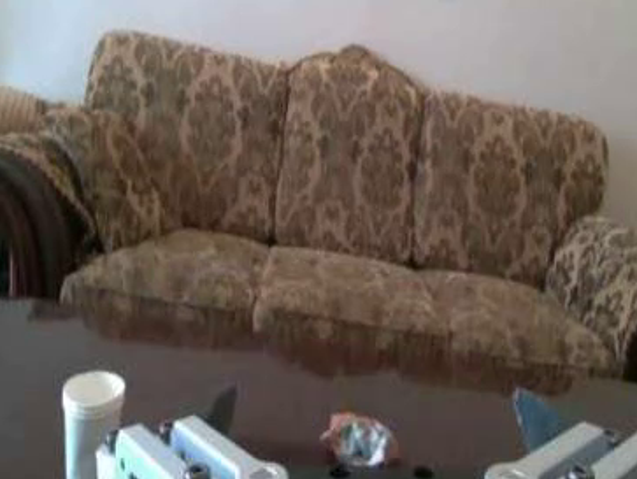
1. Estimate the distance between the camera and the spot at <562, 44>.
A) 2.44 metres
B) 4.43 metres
A) 2.44 metres
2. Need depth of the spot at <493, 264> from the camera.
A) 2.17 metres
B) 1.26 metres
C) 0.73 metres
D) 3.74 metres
A) 2.17 metres
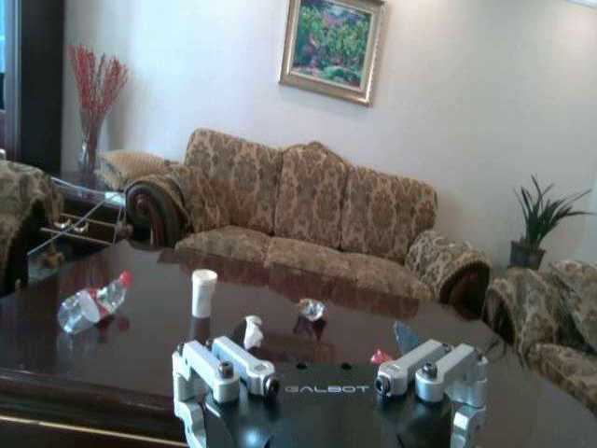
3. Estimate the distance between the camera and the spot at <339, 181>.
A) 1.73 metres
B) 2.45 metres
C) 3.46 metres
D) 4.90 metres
B) 2.45 metres
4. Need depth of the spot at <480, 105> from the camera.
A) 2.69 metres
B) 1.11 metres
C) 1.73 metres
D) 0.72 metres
A) 2.69 metres
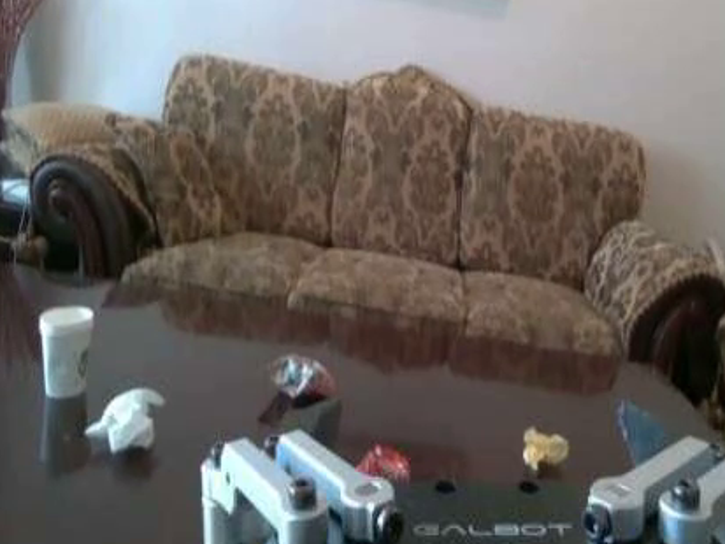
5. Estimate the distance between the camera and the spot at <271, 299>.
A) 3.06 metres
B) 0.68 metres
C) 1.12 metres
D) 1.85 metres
D) 1.85 metres
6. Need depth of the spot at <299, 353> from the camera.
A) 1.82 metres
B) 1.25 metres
B) 1.25 metres
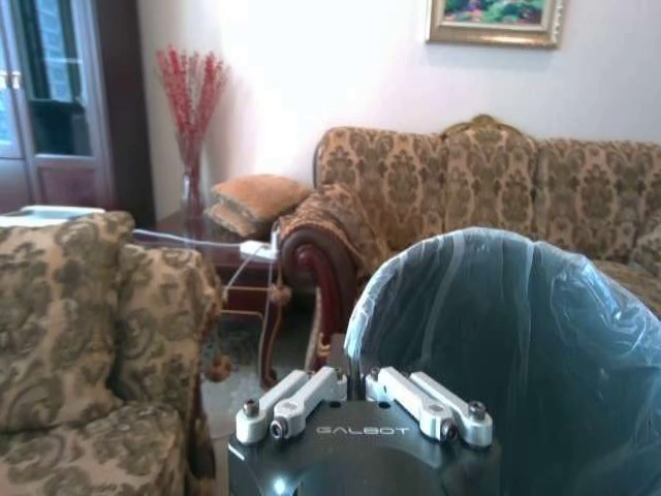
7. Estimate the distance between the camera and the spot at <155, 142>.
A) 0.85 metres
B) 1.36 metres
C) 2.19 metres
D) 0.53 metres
C) 2.19 metres
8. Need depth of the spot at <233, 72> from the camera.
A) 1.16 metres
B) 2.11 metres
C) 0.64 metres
B) 2.11 metres
